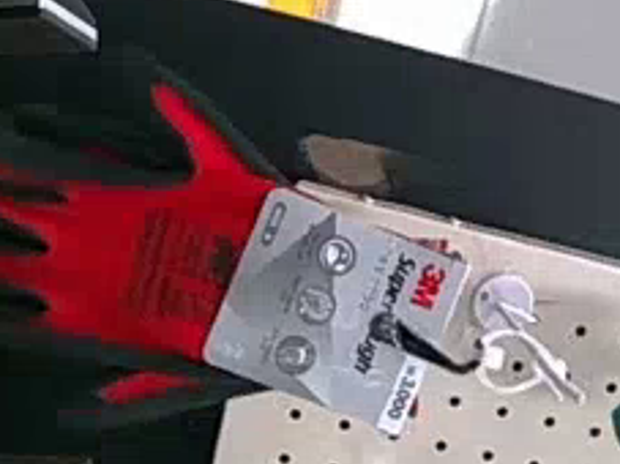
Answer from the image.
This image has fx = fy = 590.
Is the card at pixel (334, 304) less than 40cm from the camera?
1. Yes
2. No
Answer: 1
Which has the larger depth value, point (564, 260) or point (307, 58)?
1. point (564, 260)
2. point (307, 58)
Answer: 2
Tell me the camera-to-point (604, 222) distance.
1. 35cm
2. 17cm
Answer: 1
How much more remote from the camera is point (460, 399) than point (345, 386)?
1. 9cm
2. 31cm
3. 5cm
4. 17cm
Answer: 1
